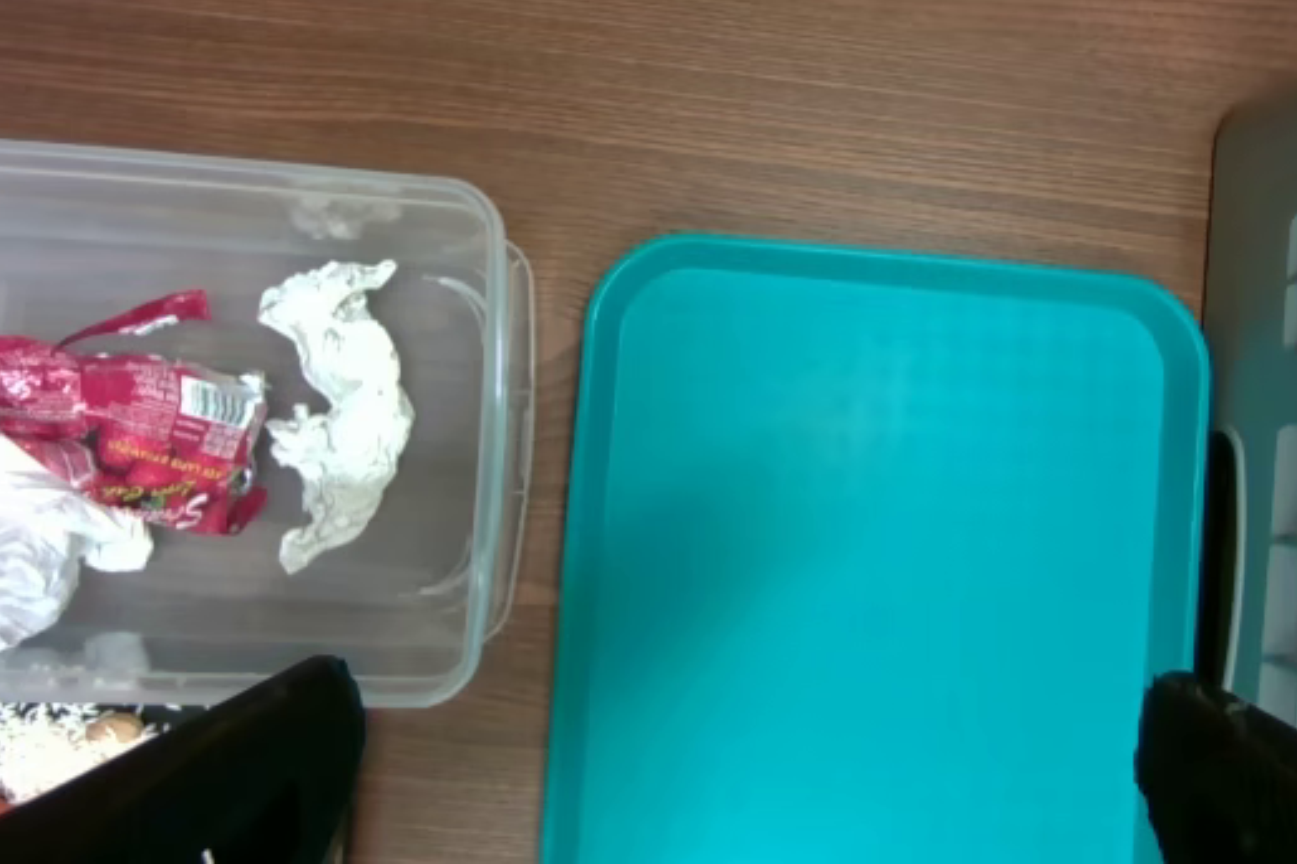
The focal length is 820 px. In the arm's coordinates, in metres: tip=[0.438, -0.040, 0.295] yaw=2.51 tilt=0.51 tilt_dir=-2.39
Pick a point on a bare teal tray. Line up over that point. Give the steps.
Bare teal tray: at (880, 512)
Where the gripper would land: (686, 511)
Offset right in the picture ≈ 0.094 m
Offset up in the picture ≈ 0.000 m
Picture right, in the arm's axes = (cos(yaw), sin(yaw)) = (cos(2.51), sin(2.51)) = (-0.807, 0.590)
Picture up, in the arm's axes = (-sin(yaw), cos(yaw)) = (-0.590, -0.807)
Move = offset right · picture right + offset up · picture up = 0.094 · (-0.807, 0.590) + 0.000 · (-0.590, -0.807) = (-0.076, 0.055) m
Target = tip + move = (0.438, -0.040) + (-0.076, 0.055) = (0.362, 0.015) m
Length of the move = √((-0.076)² + 0.055²) = 0.094 m
Already lined up (within 0.02 m)? 0.094 ≥ 0.02, so no
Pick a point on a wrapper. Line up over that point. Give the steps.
Wrapper: at (99, 411)
Where the gripper would land: (686, 511)
Offset right in the picture ≈ -0.251 m
Offset up in the picture ≈ 0.044 m
Picture right, in the arm's axes = (cos(yaw), sin(yaw)) = (cos(2.51), sin(2.51)) = (-0.807, 0.590)
Picture up, in the arm's axes = (-sin(yaw), cos(yaw)) = (-0.590, -0.807)
Move = offset right · picture right + offset up · picture up = -0.251 · (-0.807, 0.590) + 0.044 · (-0.590, -0.807) = (0.177, -0.184) m
Target = tip + move = (0.438, -0.040) + (0.177, -0.184) = (0.615, -0.224) m
Length of the move = √(0.177² + (-0.184)²) = 0.255 m
Already lined up (within 0.02 m)? 0.255 ≥ 0.02, so no
